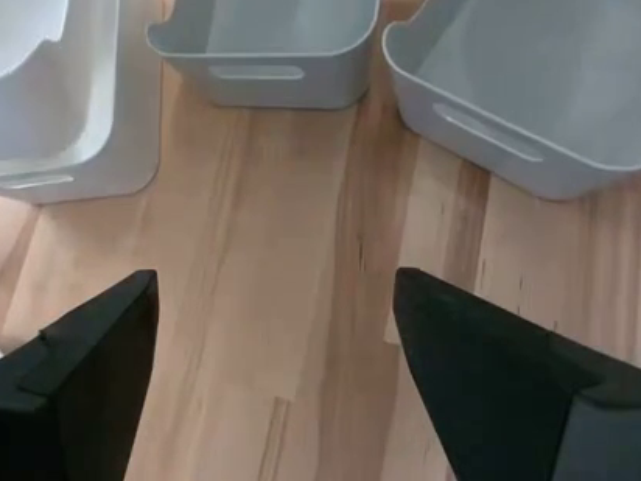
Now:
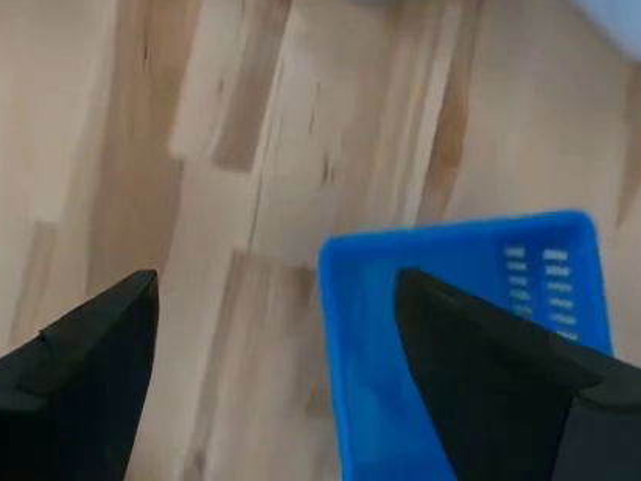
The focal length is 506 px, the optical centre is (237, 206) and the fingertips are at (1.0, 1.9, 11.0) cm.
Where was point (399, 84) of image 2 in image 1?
[605, 271]
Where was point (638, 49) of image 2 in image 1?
out of view
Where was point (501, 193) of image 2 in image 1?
out of view
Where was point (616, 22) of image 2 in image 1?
out of view
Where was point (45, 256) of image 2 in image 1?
[282, 425]
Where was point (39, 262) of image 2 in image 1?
[277, 433]
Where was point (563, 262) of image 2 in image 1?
out of view
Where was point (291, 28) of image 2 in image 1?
[489, 227]
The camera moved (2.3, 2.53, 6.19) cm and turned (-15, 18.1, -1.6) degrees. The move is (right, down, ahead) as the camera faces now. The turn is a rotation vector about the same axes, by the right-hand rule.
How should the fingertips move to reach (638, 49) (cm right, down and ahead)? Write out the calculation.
Match in image 1: out of view, so can't triangulate
Estimated depth ≈ 25.4 cm
Right of the camera ≈ 20.5 cm
Down from the camera ≈ -8.0 cm
Offset = (right, down, depth) − fingertips = (20.5, -8.0, 25.4) − (1.0, 1.9, 11.0) = (19.5, -9.9, 14.4) cm
Would closing now pinch that exact spot? no
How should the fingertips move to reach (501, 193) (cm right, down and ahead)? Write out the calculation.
Match in image 1: out of view, so can't triangulate
Estimated depth ≈ 26.2 cm
Right of the camera = (x − centre x) × depth ÷ focal length = (501 − 237) × 26.2 ÷ 506 = 13.7 cm
Down from the camera = (y − centre y) × depth ÷ focal length = (193 − 206) × 26.2 ÷ 506 = -0.7 cm
Offset = (right, down, depth) − fingertips = (13.7, -0.7, 26.2) − (1.0, 1.9, 11.0) = (12.7, -2.6, 15.2) cm
Would closing now pinch that exact spot? no
